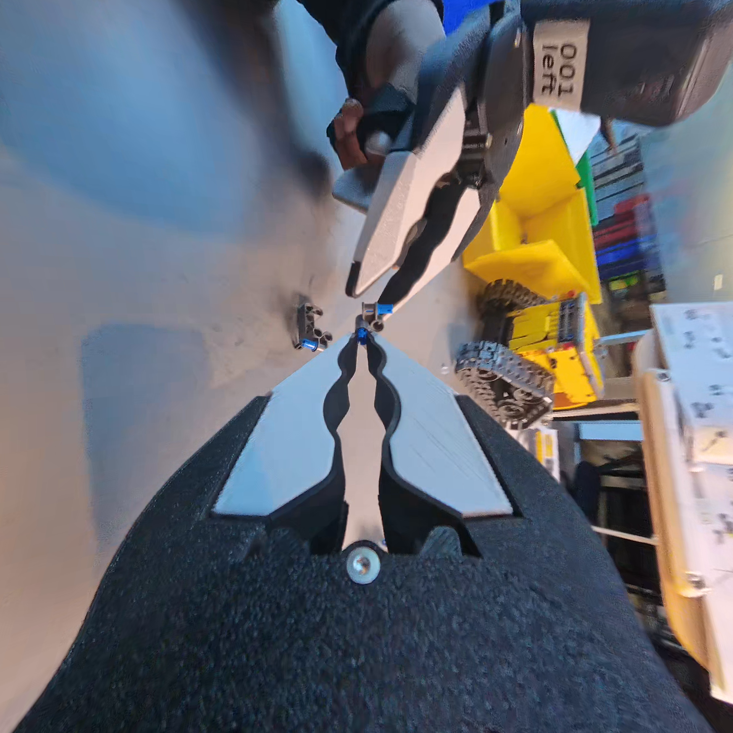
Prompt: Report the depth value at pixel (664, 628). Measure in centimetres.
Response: Approx. 188.4 centimetres.

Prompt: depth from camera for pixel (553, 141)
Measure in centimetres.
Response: Approx. 43.7 centimetres.

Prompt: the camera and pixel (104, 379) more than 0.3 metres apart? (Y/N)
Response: N.

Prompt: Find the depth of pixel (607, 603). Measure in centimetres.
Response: Approx. 5.1 centimetres.

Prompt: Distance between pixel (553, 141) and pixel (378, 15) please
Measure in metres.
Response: Approx. 0.389 metres.

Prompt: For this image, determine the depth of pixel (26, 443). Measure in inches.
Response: Approx. 4.5 inches.

